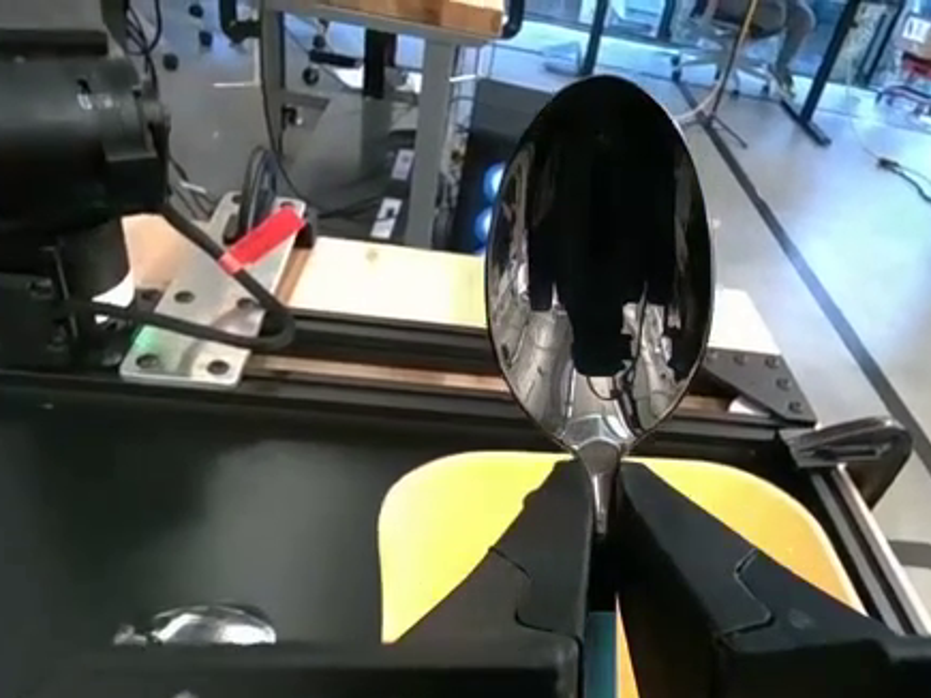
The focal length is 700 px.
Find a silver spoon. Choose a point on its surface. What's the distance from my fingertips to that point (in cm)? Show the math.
Where the fingertips would meet: pixel (615, 499), depth ≈ 10.9 cm
Silver spoon: pixel (602, 249), depth ≈ 10.7 cm
Forward = object depth - fingertip depth = 10.7 - 10.9 = -0.2 cm
Right of the fingertips ≈ -0.2 cm
Down from the fingertips ≈ -3.9 cm
Straight-line distance = sqrt(forward^2 + right^2 + down^2) = sqrt((-0.2)^2 + (-0.2)^2 + (-3.9)^2) = 3.9 cm
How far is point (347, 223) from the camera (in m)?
1.77
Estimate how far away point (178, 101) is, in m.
2.31
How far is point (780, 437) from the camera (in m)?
0.36
